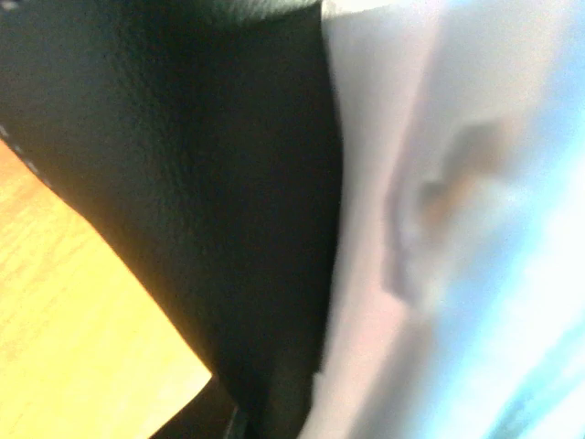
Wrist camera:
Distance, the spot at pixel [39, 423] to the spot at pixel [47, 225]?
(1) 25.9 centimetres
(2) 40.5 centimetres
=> 1
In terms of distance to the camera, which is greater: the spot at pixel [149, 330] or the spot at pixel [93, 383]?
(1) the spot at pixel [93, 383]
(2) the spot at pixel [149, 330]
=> 2
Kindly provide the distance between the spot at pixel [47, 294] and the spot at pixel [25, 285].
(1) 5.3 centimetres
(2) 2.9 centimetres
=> 2
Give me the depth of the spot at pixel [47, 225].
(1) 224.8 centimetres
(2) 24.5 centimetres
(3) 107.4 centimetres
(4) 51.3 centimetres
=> 4
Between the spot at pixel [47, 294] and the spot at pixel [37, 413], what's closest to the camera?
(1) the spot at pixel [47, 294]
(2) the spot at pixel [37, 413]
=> 2
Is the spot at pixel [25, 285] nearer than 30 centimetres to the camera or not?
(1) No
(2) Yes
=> 1
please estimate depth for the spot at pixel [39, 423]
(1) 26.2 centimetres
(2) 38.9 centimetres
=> 2
